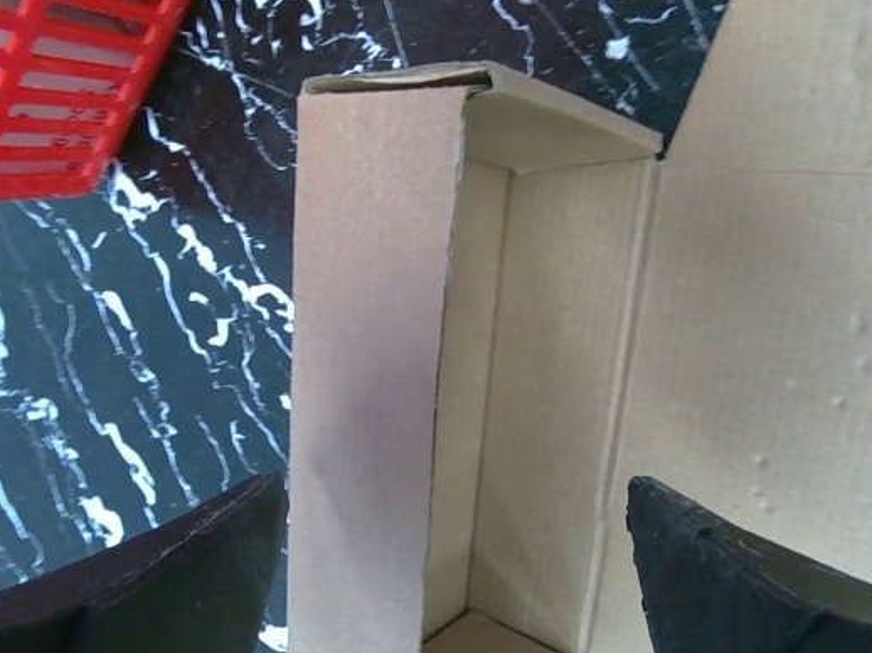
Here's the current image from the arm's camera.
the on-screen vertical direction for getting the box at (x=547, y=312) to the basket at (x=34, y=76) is up
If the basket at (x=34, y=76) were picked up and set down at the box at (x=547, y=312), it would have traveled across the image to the right.
